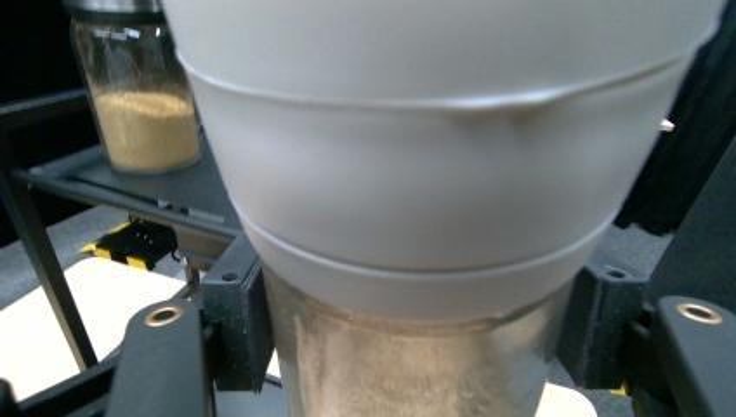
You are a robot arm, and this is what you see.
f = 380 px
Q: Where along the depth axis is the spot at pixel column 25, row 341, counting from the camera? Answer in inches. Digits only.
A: 17.7
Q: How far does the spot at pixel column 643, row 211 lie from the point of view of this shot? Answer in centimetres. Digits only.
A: 211.2
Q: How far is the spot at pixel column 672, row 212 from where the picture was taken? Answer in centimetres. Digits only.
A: 202.2
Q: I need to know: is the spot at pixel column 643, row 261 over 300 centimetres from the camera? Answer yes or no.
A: no
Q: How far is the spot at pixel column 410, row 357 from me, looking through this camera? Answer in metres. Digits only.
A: 0.060
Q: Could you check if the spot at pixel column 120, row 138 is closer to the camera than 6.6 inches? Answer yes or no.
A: no
